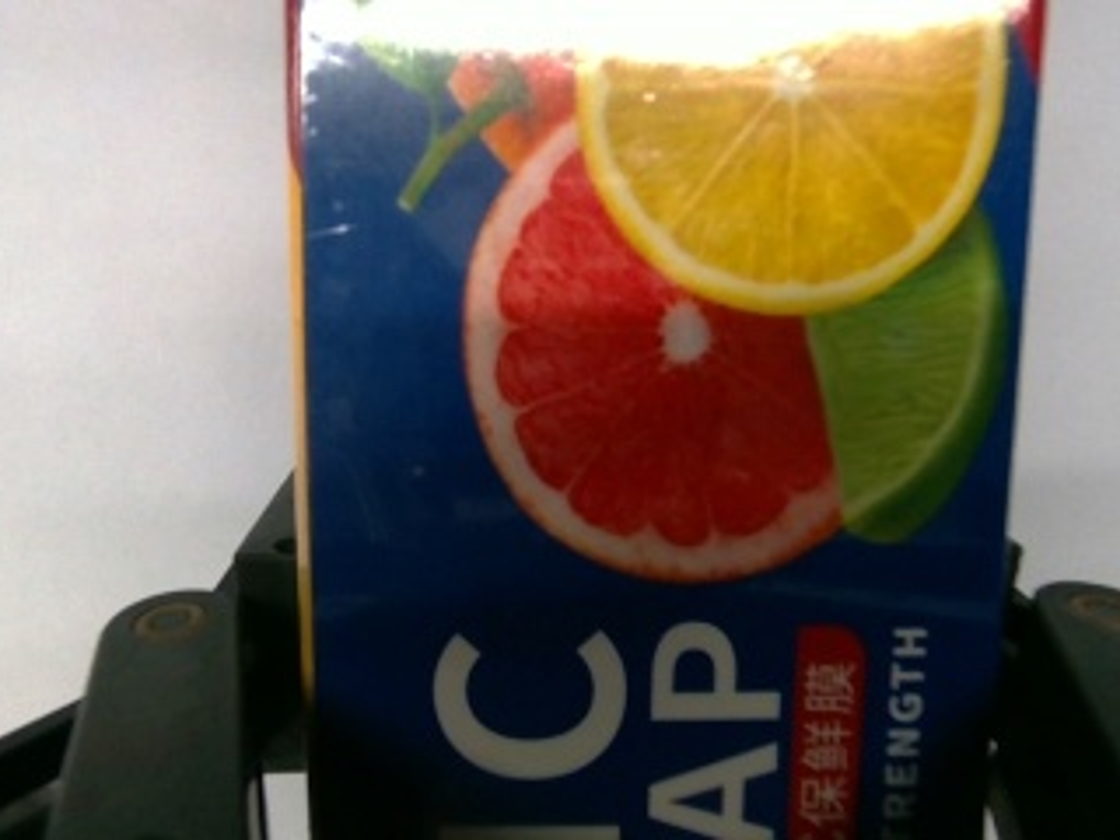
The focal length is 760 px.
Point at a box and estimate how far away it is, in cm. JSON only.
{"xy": [663, 208], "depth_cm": 5.2}
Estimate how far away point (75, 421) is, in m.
0.112
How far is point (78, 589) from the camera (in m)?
0.115
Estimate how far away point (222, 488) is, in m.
0.114
